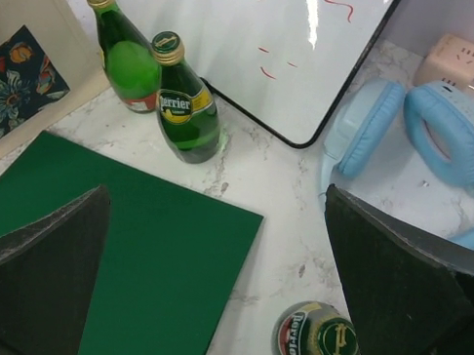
Q1. If you stood beside the camera facing the same way as the lens, which side is the Chang bottle at (131, 66) on, left or right?
(A) right (B) left
A1. B

Q2. Would the NumPy slice img[:, :img.shape[1] // 2] include the Chang bottle at (131, 66)?
(A) yes (B) no
A2. A

